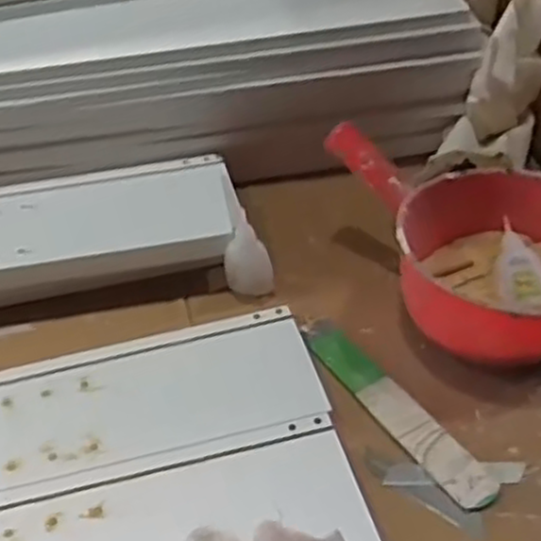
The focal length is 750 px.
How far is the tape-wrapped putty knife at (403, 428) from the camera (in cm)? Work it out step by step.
Edges: (306, 328), (492, 503)
Physical size across the view ≈ 20.0 cm
Size in pixels = √((492 - 306)² + (503 - 328)²) = 255 px
Depth = focal length × physical size / size in pixels = 750 × 20.0 / 255 = 58.8 cm
